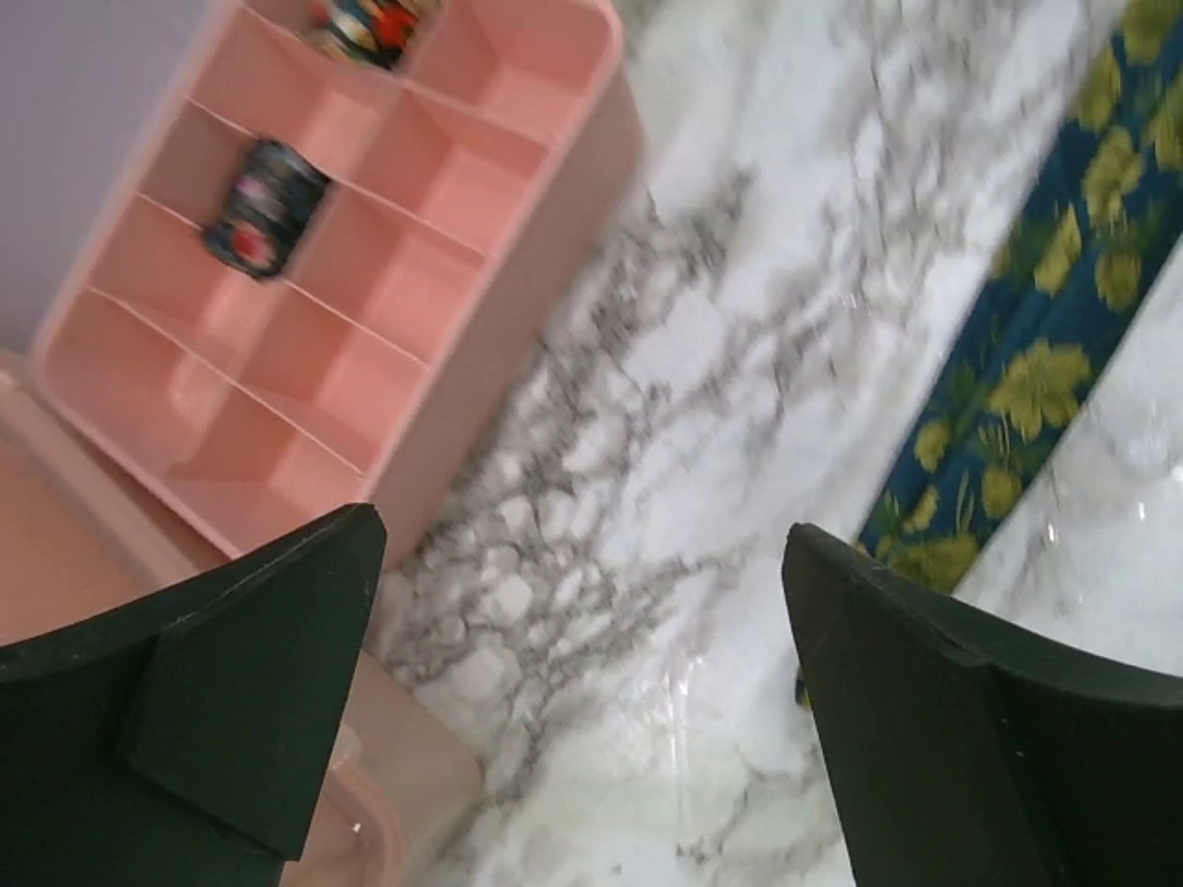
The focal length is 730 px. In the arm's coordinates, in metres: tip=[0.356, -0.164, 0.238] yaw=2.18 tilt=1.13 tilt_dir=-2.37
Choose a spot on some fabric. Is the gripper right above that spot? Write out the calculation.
Fabric: pixel (1078, 263)
Where the gripper would land: (724, 588)
Offset right in the picture ≈ 0.164 m
Offset up in the picture ≈ 0.138 m
Picture right, in the arm's axes = (cos(yaw), sin(yaw)) = (cos(2.18), sin(2.18)) = (-0.572, 0.820)
Picture up, in the arm's axes = (-sin(yaw), cos(yaw)) = (-0.820, -0.572)
Move = offset right * picture right + offset up * picture up = 0.164 * (-0.572, 0.820) + 0.138 * (-0.820, -0.572) = (-0.207, 0.056) m
New position = tip + move = (0.356, -0.164) + (-0.207, 0.056) = (0.149, -0.108) m
Length of the move = sqrt((-0.207)^2 + 0.056^2) = 0.214 m
Lined up (within 0.02 m)? 0.214 >= 0.02, so no
